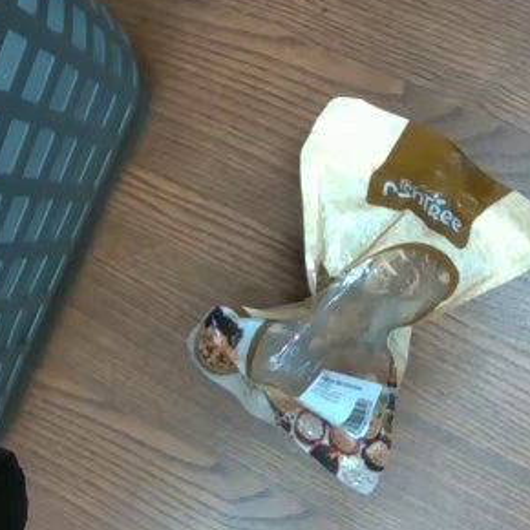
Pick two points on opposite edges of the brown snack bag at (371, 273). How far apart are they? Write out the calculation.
Real span ≈ 19.3 cm
Endpoints: (262, 418), (463, 153)
Span in the image = √((463 - 262)² + (418 - 153)²) = 333 px
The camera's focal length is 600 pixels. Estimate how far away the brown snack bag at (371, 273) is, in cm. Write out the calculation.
Depth = focal length × real span / span in the image = 600 × 19.3 / 333 = 34.8 cm
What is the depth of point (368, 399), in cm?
33.9
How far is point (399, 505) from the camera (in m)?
0.392
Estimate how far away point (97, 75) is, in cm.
32.7
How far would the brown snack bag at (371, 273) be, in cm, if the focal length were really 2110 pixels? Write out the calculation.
Depth = focal length × real span / span in the image = 2110 × 19.3 / 333 = 122.3 cm
